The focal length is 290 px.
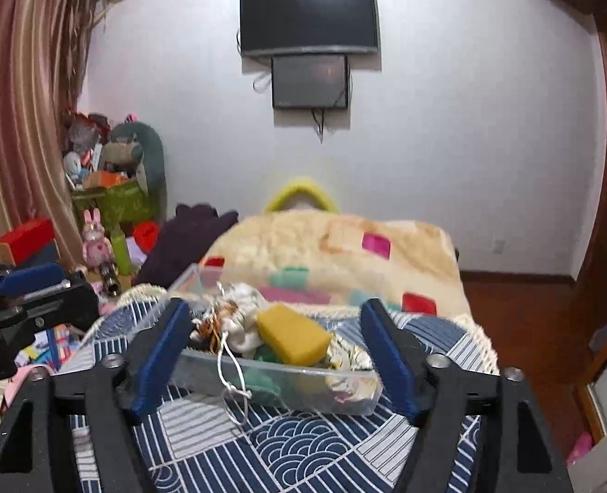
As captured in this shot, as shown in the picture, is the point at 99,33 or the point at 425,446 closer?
the point at 425,446

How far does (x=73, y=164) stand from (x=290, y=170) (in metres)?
1.463

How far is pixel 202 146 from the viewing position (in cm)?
157.6

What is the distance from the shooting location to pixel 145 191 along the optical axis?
153.4cm

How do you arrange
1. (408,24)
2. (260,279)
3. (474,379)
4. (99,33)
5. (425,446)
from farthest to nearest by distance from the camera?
(99,33) > (408,24) > (260,279) > (474,379) > (425,446)

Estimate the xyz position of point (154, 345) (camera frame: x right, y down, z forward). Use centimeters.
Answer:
(-4.8, 3.3, 8.0)

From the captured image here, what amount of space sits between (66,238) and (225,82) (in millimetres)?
1396

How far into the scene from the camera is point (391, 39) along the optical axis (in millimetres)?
1156

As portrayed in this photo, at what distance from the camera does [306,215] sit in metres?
0.887

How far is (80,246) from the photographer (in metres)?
1.418

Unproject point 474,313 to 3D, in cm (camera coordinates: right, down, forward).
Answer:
(98.3, 38.9, 139.1)

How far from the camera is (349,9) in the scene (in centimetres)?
106.9

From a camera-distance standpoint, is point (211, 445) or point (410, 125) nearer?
point (211, 445)

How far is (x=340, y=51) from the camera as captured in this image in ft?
3.894

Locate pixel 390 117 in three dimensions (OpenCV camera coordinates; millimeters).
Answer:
(469, -664, 1347)

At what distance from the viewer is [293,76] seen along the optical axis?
126.6 centimetres

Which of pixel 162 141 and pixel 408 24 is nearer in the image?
pixel 408 24

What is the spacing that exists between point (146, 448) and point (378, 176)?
1.530 metres

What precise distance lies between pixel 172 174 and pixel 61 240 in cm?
88.0

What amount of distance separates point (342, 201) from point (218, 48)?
115.5 centimetres

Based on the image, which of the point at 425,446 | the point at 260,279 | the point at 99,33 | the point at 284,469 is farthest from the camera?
the point at 99,33

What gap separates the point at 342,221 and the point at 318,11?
1.133 meters

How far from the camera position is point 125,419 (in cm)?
5.3
